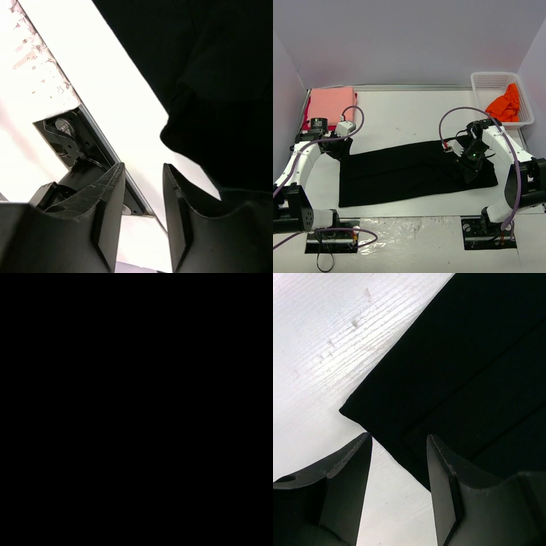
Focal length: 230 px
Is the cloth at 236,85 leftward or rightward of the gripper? right
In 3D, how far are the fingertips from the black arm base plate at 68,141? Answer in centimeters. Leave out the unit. 19.3
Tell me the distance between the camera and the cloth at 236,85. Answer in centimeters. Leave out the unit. 15.4
